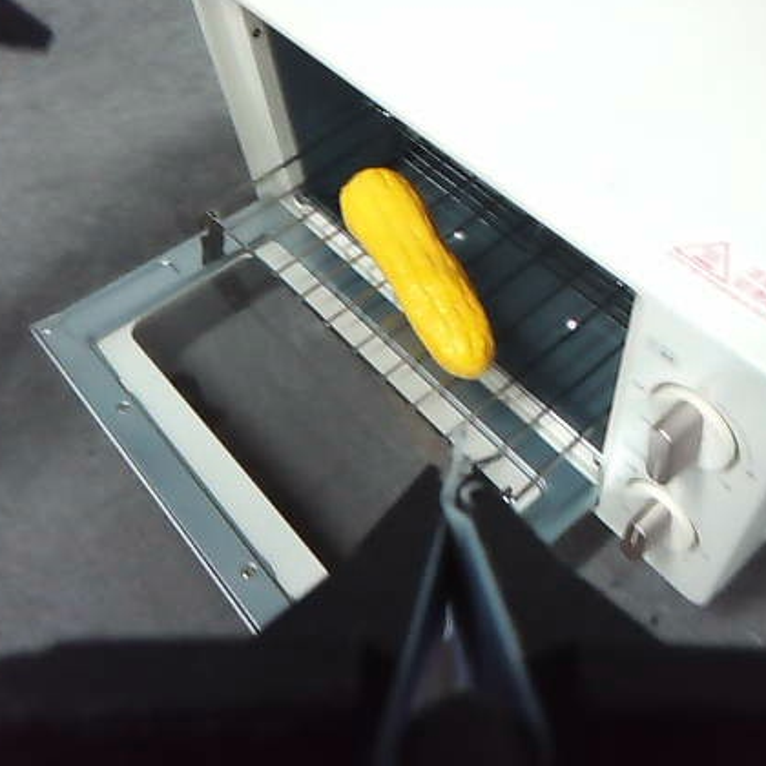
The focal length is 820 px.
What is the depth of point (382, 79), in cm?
34.7
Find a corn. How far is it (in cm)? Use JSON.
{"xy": [414, 269], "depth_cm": 39.7}
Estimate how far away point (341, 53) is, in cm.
35.9
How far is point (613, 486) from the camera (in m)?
0.374
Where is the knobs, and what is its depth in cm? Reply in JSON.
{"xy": [673, 431], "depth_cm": 27.9}
